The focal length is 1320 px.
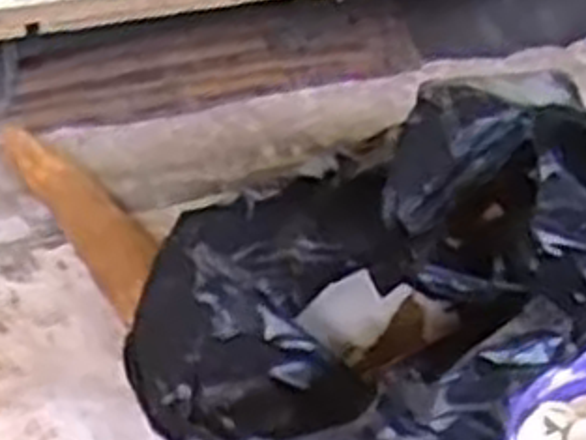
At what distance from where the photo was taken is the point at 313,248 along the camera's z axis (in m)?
0.608

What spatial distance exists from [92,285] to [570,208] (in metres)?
0.288

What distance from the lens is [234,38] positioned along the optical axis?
77.18 inches

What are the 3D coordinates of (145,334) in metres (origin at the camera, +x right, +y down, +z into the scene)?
(-0.060, 0.046, 0.533)

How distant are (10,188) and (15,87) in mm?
999

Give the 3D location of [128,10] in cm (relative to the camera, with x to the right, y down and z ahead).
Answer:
(-12.3, -15.7, 98.5)

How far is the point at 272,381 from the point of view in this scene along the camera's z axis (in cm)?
60.1

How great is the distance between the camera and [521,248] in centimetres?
55.5

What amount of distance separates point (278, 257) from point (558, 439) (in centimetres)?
17.3

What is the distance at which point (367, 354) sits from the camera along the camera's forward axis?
676 mm

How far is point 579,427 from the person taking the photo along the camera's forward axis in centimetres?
65.0

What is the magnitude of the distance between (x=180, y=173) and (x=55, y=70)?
1.037m

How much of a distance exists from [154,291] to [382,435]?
12.9 centimetres

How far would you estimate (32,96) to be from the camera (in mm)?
1809

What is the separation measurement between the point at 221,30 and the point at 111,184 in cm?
113.6

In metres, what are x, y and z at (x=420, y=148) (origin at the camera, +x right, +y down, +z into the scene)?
(0.049, -0.027, 0.507)

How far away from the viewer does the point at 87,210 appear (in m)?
0.785

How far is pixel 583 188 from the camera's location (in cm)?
67.3
